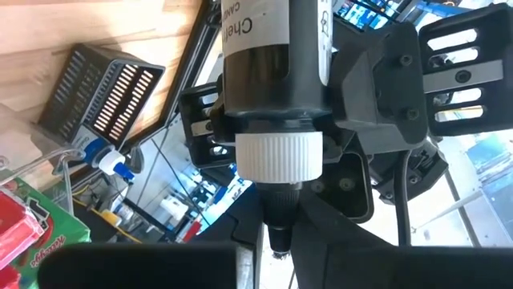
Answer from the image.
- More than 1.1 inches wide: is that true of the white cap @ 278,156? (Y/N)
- N.
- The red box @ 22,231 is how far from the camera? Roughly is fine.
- 7 inches.
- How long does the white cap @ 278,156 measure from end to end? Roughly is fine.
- 1 inch.
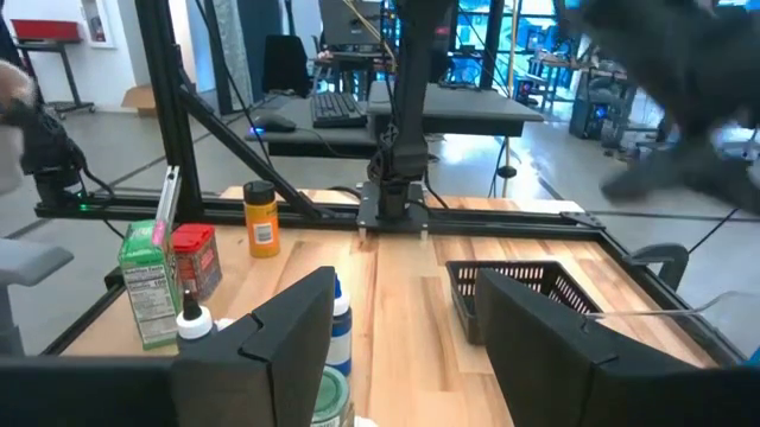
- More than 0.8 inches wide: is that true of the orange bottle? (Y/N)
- Y.
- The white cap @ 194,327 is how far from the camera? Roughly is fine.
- 13 inches.
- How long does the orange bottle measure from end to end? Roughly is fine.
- 5 inches.
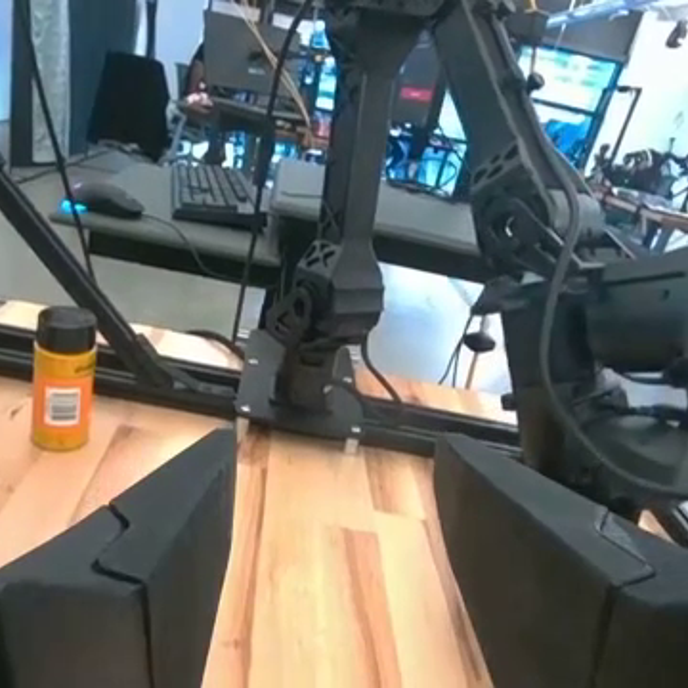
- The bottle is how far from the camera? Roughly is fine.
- 19 inches.
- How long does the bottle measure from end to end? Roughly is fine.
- 5 inches.
